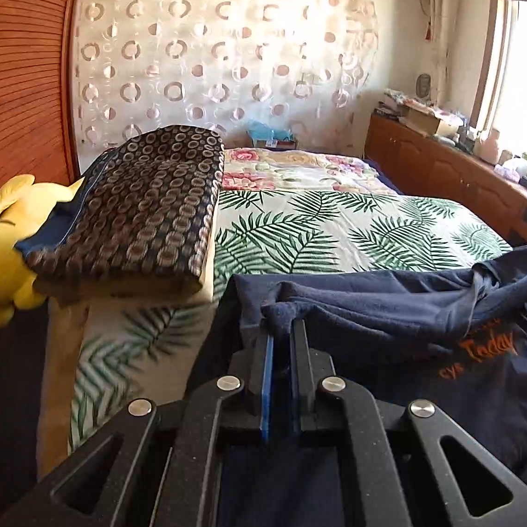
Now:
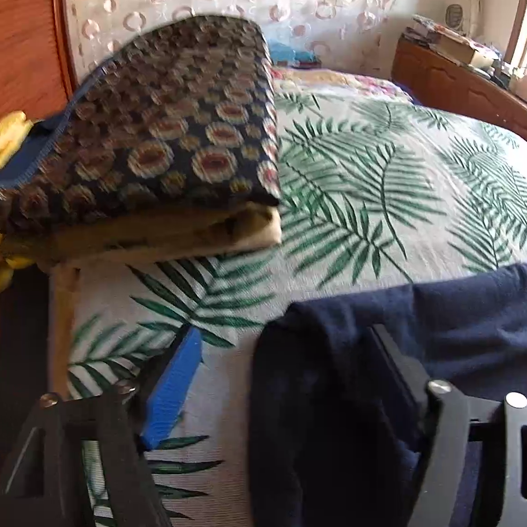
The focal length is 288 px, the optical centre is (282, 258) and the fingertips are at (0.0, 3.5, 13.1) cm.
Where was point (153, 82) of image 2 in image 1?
[139, 190]
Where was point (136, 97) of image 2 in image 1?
[128, 201]
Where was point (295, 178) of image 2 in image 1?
[230, 260]
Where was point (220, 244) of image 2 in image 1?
[175, 300]
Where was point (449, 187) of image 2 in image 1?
[353, 261]
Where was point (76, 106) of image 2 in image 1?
[88, 198]
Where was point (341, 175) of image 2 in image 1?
[263, 258]
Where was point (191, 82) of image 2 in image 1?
[162, 196]
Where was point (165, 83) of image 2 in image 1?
[146, 193]
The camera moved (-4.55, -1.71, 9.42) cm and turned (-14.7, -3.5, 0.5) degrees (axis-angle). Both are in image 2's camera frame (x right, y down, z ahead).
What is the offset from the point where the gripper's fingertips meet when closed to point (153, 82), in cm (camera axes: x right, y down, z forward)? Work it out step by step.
Same point in image 1: (139, 190)
Lens distortion: too large to triangulate
Estimated depth ≈ 14.6 cm
Right of the camera ≈ -8.3 cm
Down from the camera ≈ -11.3 cm
From the fingertips = (right, down, depth) − fingertips = (-8.3, -11.3, 14.6) − (0.0, 3.5, 13.1) = (-8.3, -14.8, 1.5) cm
Between the fingers? no
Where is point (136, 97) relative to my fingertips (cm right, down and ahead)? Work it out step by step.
Same point in image 1: (128, 201)
Lens distortion: too large to triangulate
Estimated depth ≈ 13.7 cm
Right of the camera ≈ -8.8 cm
Down from the camera ≈ -9.7 cm
From the fingertips = (right, down, depth) − fingertips = (-8.8, -9.7, 13.7) − (0.0, 3.5, 13.1) = (-8.8, -13.2, 0.6) cm
Between the fingers? no
